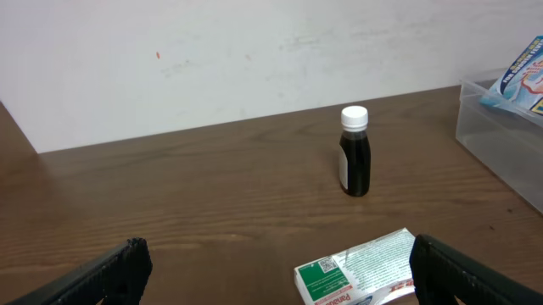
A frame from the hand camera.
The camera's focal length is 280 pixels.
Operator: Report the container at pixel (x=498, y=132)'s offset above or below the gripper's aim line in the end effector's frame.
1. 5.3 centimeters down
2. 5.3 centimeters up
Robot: 1. 5.3 centimeters down
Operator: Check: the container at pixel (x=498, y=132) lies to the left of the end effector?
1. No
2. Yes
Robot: 1. No
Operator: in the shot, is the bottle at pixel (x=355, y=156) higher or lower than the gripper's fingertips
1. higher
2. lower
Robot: 1. higher
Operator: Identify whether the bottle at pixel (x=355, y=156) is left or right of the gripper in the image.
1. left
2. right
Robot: 2. right
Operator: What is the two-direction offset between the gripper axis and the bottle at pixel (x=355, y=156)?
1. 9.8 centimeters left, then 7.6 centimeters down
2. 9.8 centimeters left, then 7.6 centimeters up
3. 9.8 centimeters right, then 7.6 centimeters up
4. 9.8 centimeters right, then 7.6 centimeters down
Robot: 4. 9.8 centimeters right, then 7.6 centimeters down
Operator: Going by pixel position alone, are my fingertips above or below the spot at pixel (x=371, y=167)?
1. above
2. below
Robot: 2. below
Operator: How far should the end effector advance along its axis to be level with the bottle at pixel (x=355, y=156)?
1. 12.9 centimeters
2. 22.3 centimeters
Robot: 2. 22.3 centimeters
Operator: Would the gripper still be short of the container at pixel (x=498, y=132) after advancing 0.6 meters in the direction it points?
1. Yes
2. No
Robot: 2. No
